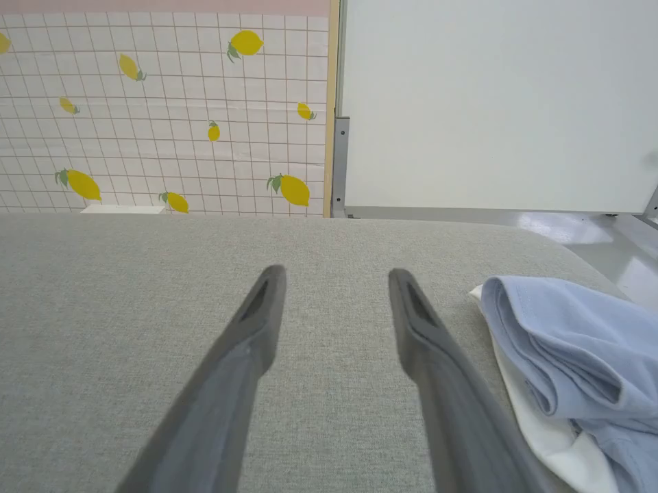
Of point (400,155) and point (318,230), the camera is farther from point (400,155).
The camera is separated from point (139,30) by 29 inches.
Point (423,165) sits 44 inches from the camera.
